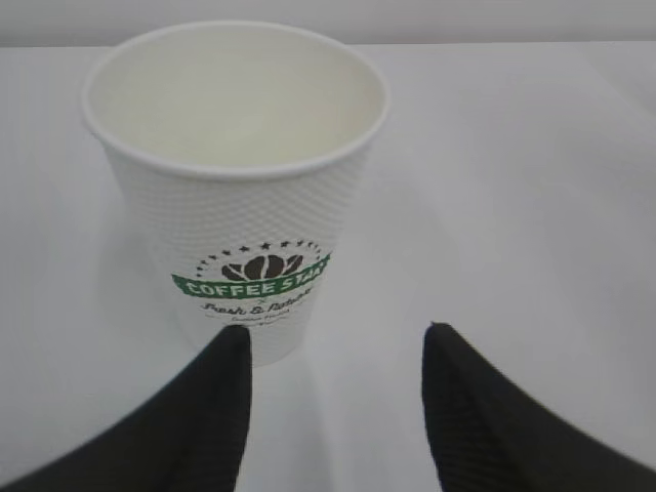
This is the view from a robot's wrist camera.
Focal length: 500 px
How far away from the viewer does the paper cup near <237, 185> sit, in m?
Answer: Roughly 0.134 metres.
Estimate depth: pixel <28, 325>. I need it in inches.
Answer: Close to 9.4 inches.
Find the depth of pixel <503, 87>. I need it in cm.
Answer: Pixel <503, 87> sits about 44.0 centimetres away.
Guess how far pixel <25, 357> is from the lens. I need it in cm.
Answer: I'd say 22.8 centimetres.
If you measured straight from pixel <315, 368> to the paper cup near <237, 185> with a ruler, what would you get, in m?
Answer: That's roughly 0.131 metres.
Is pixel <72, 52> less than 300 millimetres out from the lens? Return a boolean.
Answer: False
